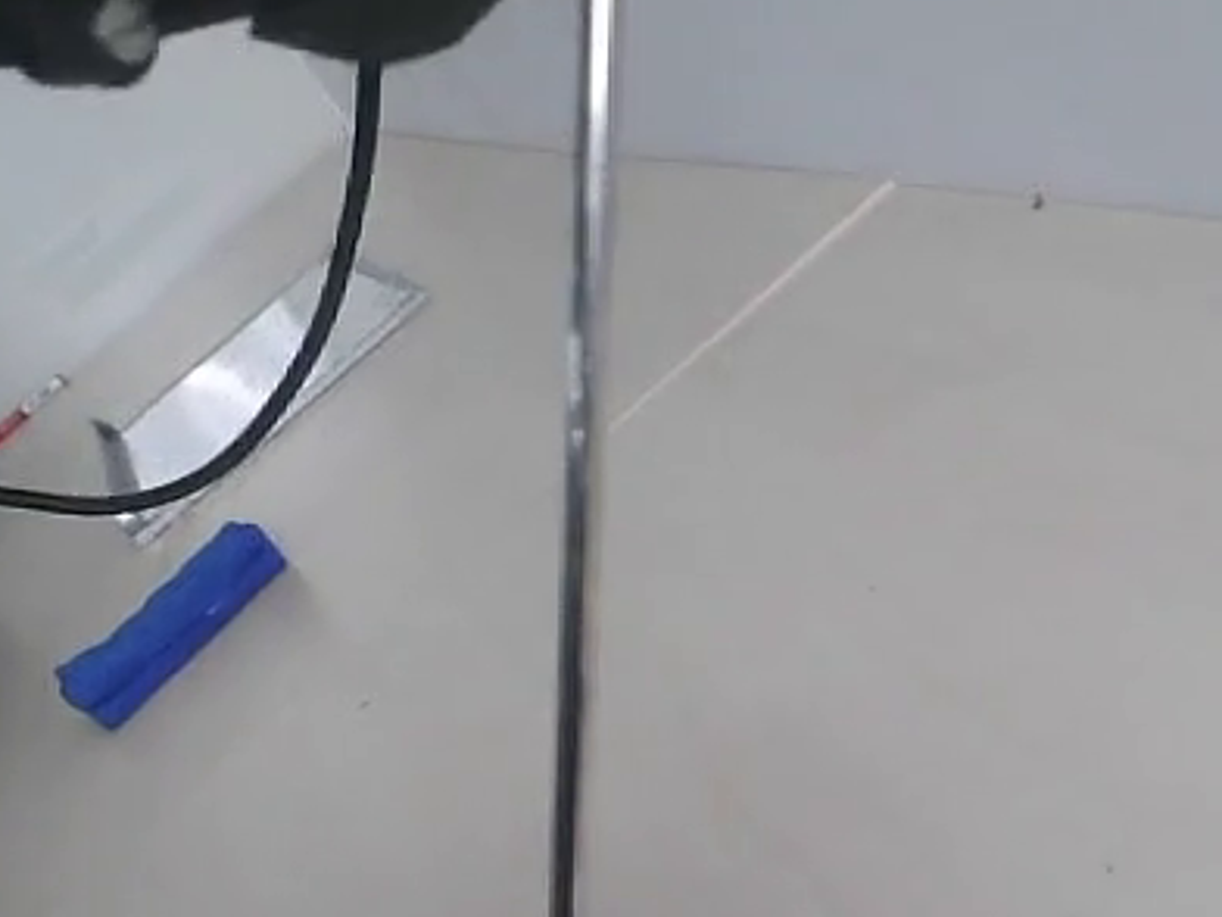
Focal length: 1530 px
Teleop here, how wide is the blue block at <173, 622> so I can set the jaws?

roughly 4.6 cm

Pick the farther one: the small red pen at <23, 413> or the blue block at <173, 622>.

the small red pen

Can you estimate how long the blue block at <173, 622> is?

roughly 14.9 cm

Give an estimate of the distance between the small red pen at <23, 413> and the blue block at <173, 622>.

roughly 113.0 cm

